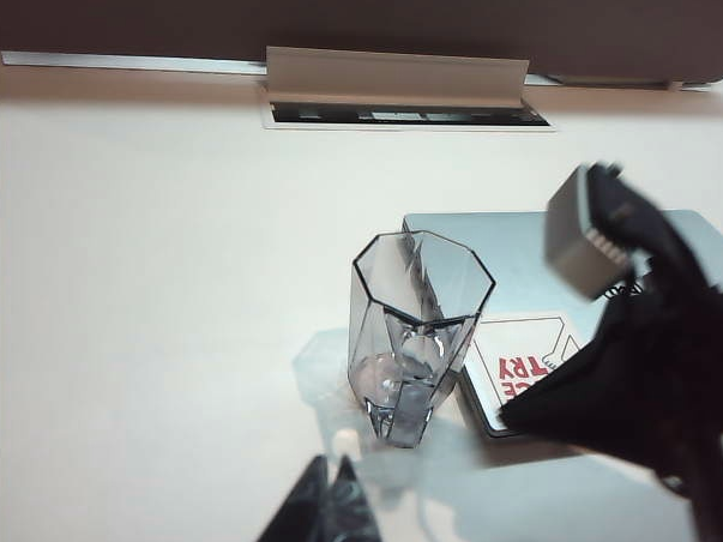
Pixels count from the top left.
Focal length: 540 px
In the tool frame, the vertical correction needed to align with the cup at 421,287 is 107 mm down.
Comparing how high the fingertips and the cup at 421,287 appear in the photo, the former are lower.
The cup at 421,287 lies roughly 259 mm from the fingertips.
